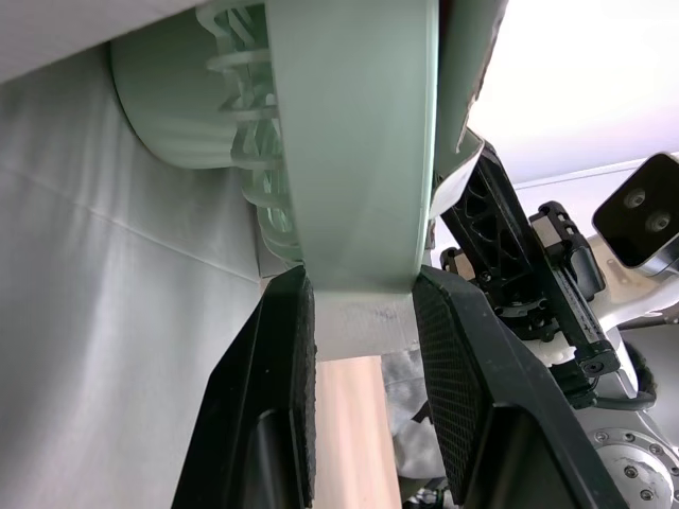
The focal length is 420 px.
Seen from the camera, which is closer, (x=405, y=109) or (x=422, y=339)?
(x=405, y=109)

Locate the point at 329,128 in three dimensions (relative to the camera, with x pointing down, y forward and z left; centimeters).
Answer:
(-2.0, 6.7, 0.2)

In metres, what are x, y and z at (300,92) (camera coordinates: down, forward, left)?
(-0.025, 0.064, 0.006)

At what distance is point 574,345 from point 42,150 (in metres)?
0.18

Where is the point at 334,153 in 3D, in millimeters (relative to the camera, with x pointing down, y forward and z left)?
(-16, 69, 1)

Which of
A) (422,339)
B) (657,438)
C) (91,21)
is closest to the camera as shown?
(91,21)

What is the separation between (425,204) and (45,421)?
0.09 m

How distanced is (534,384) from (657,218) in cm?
14.8

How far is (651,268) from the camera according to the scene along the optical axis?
16.3cm

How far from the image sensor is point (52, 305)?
3.63 inches

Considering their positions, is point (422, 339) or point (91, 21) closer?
point (91, 21)

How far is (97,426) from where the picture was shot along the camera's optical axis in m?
0.10

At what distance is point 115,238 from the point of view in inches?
4.52

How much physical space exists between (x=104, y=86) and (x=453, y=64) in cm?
9.9

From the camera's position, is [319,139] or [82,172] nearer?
[319,139]

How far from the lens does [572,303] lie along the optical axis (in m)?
0.16

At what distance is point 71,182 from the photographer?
0.10 m

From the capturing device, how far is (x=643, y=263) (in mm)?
161

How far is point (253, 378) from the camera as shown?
64 millimetres

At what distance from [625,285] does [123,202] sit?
18.5 centimetres

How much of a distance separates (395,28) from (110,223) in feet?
0.30

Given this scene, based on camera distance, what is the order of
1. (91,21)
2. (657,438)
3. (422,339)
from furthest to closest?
1. (657,438)
2. (422,339)
3. (91,21)

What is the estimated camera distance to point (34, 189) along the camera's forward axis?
92 mm
